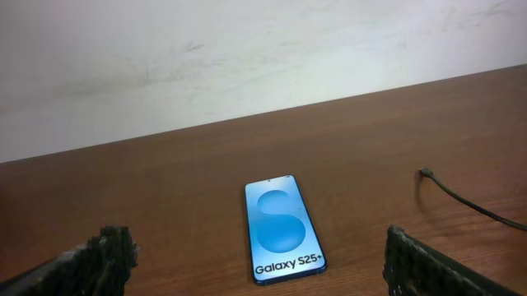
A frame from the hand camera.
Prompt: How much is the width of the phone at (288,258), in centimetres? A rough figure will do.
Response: 7 centimetres

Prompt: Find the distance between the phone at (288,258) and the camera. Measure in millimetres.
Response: 274 millimetres

